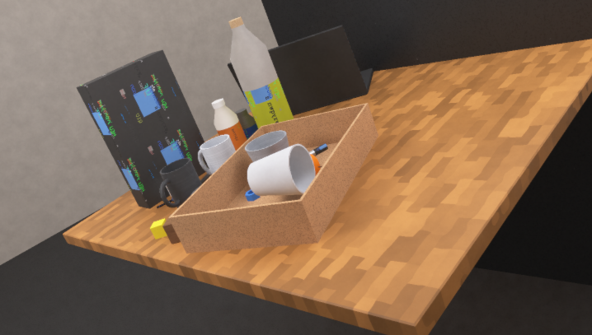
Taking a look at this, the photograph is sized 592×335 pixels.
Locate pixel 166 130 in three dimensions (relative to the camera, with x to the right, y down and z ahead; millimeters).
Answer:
(-299, -86, 1207)

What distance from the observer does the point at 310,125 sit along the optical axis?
1.140 metres

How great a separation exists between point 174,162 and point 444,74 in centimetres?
69.2

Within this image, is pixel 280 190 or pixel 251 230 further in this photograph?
pixel 280 190

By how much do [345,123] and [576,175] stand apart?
2.171 feet

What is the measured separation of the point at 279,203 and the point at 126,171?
524 mm

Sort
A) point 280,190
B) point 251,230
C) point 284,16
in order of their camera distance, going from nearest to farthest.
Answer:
point 251,230 < point 280,190 < point 284,16

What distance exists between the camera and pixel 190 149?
1.250 metres

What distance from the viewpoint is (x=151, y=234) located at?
1.048m

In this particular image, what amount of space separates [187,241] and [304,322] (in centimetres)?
97.9

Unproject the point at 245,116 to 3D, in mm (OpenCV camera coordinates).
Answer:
(-124, -125, 1278)

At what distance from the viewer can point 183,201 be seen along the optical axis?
3.591 feet

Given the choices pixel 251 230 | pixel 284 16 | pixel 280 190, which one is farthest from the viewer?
pixel 284 16

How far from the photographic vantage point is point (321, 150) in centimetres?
110.8

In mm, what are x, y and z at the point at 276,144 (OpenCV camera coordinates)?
(-38, -45, 1016)

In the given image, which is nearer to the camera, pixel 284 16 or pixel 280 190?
pixel 280 190

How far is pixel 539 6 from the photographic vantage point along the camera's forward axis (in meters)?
1.197

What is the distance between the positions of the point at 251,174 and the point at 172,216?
154 mm

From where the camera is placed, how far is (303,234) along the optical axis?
0.796m

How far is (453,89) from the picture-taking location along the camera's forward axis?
1.190 m

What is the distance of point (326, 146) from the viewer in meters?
1.112

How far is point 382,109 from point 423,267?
642mm
